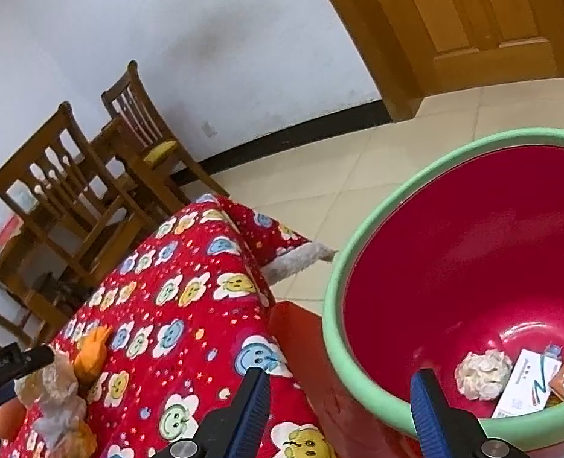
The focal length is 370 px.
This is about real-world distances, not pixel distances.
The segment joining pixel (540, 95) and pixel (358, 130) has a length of 0.87m.
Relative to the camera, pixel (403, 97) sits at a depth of 1.55m.
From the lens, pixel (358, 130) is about 1.76m away.
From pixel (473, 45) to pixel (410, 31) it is 0.28m.
